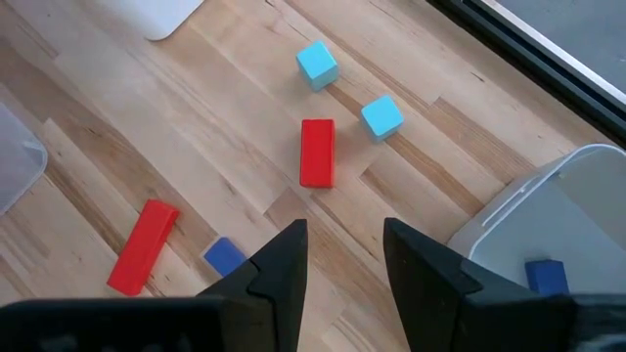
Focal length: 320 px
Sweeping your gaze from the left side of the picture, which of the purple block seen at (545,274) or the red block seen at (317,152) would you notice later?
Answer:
the purple block
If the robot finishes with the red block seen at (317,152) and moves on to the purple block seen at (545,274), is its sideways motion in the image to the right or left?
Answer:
right
